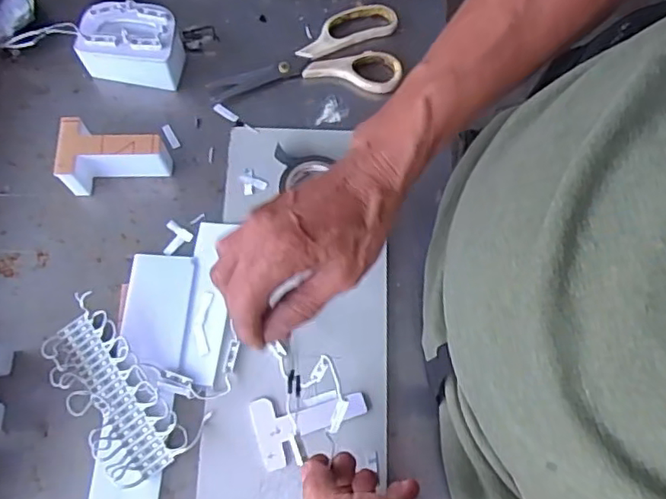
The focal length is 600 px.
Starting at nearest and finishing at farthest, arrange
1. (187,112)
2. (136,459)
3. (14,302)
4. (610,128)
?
(610,128)
(136,459)
(14,302)
(187,112)

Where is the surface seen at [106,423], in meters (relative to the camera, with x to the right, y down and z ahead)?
(-0.168, 0.129, 0.443)

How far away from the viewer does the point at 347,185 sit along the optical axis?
0.356 m

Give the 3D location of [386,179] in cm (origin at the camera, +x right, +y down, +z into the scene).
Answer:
(3.2, -4.2, 35.8)

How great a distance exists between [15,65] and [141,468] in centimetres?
38.9

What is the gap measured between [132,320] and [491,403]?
29.5cm

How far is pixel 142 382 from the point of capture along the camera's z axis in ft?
1.473

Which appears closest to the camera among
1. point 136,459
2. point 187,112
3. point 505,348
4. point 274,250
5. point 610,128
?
point 610,128

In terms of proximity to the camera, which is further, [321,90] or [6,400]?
[321,90]

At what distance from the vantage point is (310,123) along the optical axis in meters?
0.541

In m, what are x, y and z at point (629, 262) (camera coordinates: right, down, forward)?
(0.119, 0.005, 0.240)

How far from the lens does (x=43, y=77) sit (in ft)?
1.825

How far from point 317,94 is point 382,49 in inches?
3.25

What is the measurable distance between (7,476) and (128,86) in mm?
343

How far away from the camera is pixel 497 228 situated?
0.293 m

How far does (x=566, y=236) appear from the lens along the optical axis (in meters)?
0.253

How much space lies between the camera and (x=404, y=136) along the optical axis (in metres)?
0.361

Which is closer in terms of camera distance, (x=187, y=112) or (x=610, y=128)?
(x=610, y=128)

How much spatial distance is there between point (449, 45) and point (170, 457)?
1.122 ft

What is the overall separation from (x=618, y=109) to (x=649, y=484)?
152mm

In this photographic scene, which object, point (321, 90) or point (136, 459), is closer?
point (136, 459)

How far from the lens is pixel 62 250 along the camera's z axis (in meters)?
0.500

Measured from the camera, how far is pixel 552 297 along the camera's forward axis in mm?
256
